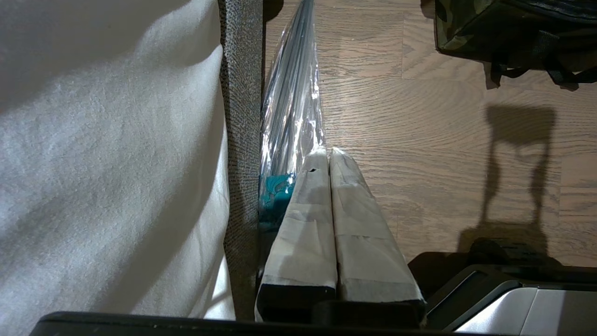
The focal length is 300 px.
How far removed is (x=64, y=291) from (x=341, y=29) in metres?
0.599

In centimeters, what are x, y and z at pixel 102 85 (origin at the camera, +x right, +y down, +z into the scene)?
(-7.4, -3.3, 11.2)

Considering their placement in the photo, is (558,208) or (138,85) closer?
(138,85)

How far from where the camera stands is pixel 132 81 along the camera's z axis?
131 mm

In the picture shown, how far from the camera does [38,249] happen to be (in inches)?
3.21

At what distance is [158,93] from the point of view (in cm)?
15.2

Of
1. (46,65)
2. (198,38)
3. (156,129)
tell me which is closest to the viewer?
(46,65)

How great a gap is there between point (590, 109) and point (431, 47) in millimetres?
325

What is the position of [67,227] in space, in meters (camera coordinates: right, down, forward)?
(-0.070, 0.017, 0.090)

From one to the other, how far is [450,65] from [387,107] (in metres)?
0.144

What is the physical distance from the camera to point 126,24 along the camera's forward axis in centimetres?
12.5

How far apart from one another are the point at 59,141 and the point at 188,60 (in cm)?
11.8

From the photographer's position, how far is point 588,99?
56.9 centimetres

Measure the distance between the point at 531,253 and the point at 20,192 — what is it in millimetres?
587

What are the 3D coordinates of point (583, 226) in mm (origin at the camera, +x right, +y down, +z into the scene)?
(545, 104, 573)

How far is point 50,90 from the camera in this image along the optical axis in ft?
0.294

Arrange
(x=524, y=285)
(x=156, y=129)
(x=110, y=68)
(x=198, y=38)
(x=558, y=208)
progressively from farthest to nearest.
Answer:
(x=558, y=208), (x=524, y=285), (x=198, y=38), (x=156, y=129), (x=110, y=68)

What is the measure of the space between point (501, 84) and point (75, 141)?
68.0 cm

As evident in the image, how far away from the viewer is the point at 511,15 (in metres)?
0.421

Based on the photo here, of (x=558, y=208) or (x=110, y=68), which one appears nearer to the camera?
(x=110, y=68)

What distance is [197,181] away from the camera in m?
0.191

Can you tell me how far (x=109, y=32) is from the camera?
11.5cm

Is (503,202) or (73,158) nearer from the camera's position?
(73,158)
